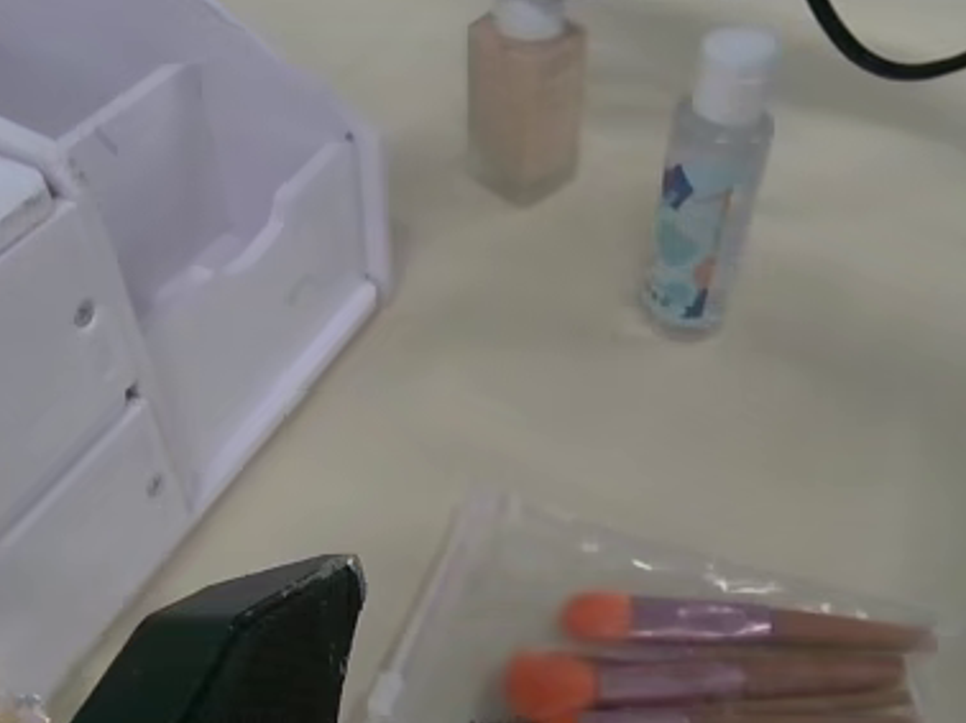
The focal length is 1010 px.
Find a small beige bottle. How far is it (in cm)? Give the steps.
Position in the image: (525, 52)
Edges: (468, 94), (583, 94)
Span in the image = 583 − 468 = 115 px
True span ≈ 4.5 cm
Depth = focal length × true span ÷ span in the image = 1010 × 4.5 ÷ 115 = 39.5 cm
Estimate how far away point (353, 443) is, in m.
0.328
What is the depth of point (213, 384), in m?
0.271
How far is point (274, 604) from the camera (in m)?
0.080
